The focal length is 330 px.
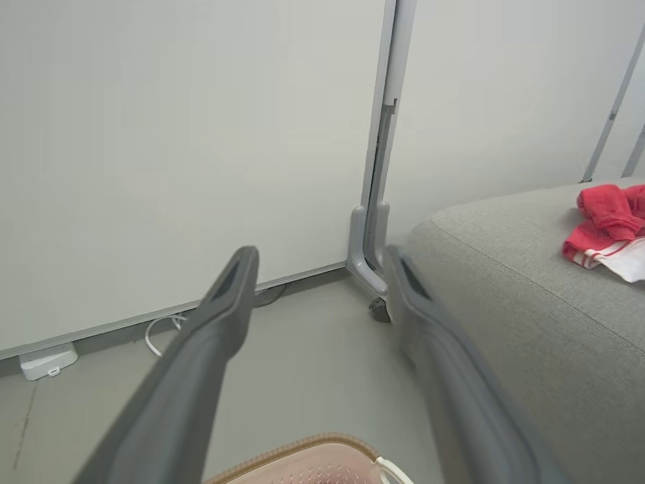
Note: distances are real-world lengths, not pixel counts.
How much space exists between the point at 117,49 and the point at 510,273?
25.56 inches

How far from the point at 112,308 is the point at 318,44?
0.653 metres

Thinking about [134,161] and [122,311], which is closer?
[134,161]

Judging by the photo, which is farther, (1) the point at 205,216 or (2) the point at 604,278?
(1) the point at 205,216

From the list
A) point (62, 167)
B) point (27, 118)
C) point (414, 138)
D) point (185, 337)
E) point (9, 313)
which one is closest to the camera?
point (185, 337)

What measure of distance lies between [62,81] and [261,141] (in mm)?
317

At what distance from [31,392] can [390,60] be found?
97.5 cm

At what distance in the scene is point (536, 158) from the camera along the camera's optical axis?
3.728 ft

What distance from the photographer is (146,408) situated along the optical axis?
0.057 meters

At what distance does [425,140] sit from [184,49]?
0.594 meters

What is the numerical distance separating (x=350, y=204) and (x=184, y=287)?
0.430m

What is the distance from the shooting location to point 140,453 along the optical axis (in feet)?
0.168

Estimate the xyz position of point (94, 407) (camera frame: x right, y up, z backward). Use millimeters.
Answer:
(-411, -298, -593)

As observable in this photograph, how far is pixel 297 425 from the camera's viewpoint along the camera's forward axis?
1.929 feet

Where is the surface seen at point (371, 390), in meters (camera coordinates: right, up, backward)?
(0.098, -0.294, -0.657)

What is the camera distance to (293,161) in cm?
69.7

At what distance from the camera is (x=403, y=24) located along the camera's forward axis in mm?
665

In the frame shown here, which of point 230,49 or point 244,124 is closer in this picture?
point 230,49

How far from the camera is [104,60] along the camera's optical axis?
47.2 centimetres

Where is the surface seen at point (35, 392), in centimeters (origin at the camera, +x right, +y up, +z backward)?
(-53.7, -28.3, -60.8)

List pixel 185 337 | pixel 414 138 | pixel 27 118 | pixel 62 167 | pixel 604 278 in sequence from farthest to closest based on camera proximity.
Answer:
pixel 414 138 > pixel 62 167 > pixel 27 118 > pixel 604 278 > pixel 185 337

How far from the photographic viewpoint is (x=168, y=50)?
1.654 ft

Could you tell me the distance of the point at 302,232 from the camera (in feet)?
2.615
